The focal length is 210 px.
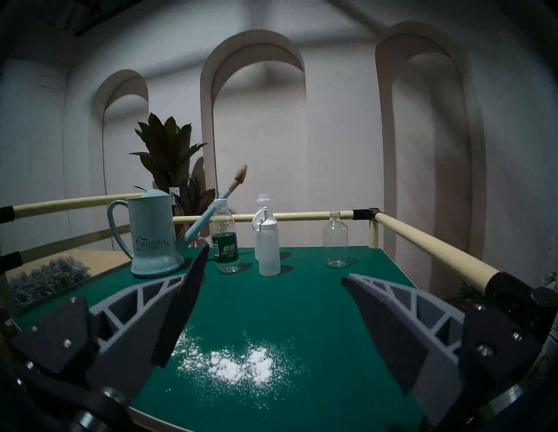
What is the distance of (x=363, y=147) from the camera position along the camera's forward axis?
140.2 cm

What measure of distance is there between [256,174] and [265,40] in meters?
1.089

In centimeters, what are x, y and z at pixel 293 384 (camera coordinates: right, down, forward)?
(1.9, 17.9, 20.6)

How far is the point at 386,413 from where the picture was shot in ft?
0.509

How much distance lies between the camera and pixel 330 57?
1.354 meters

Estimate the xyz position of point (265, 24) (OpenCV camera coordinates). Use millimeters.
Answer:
(-77, -1441, 1388)

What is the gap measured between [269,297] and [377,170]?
131.4 cm

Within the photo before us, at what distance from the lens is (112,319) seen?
0.061 meters

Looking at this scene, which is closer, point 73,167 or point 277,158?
point 277,158

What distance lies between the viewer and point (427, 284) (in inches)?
63.52

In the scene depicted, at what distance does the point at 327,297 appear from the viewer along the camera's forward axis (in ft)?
1.262

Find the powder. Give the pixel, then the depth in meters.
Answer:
(239, 365), 0.237 meters

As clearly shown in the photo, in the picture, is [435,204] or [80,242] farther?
[435,204]

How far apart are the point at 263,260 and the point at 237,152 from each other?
143.0 cm

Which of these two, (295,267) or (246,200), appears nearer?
(295,267)

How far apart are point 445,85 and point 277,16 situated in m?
1.409

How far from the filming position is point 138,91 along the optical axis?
1.807 meters

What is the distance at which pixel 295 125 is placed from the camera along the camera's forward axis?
5.360 ft
